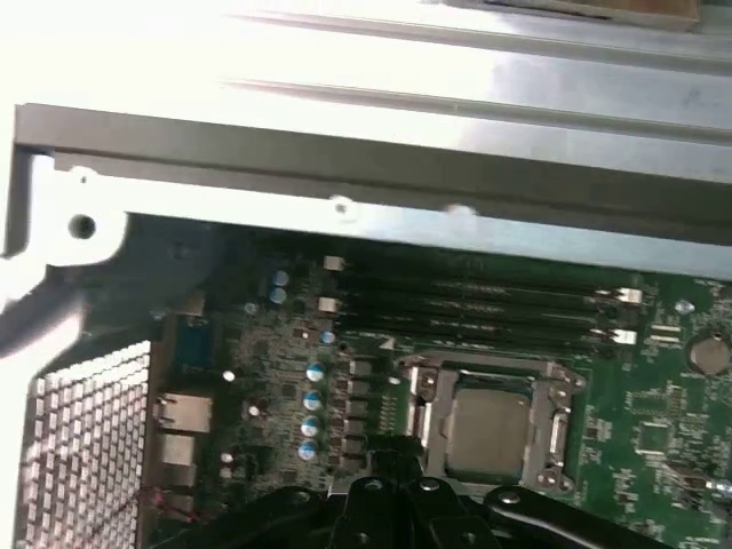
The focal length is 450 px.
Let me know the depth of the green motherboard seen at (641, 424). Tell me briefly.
I'd say 24.5 cm.
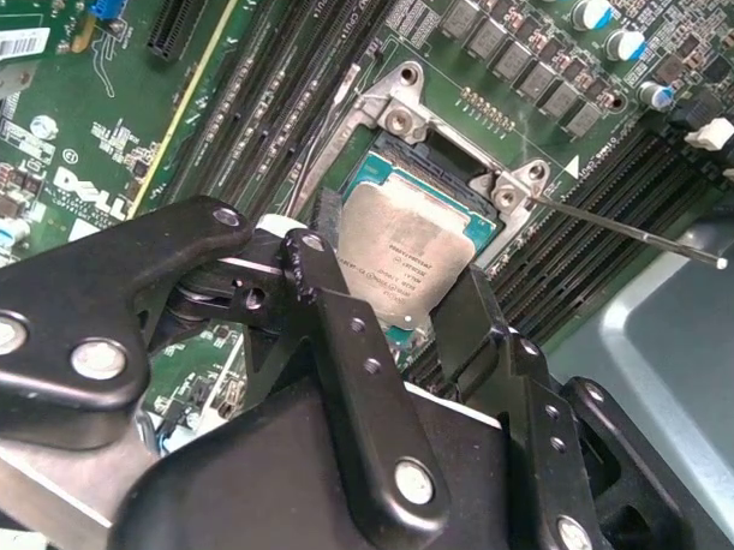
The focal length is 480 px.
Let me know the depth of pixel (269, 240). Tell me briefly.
I'd say 11.4 cm.
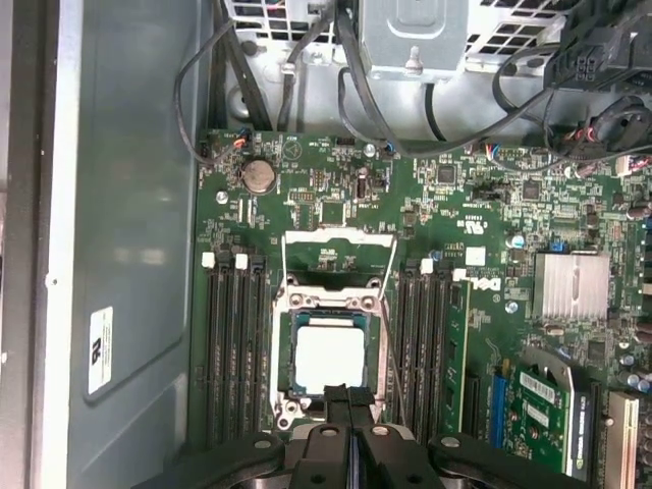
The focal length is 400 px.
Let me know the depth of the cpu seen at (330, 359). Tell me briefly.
I'd say 26.1 cm.
